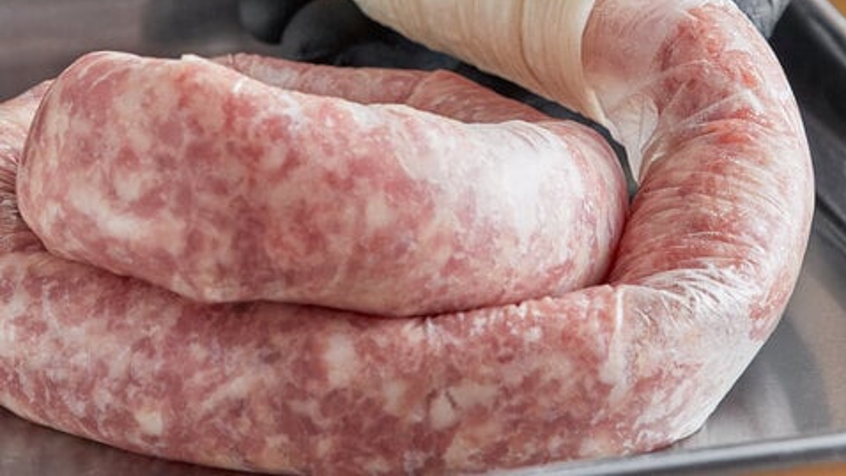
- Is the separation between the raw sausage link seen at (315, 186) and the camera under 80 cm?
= yes
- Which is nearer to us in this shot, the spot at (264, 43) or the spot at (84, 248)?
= spot at (84, 248)
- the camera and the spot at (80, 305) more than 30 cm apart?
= yes
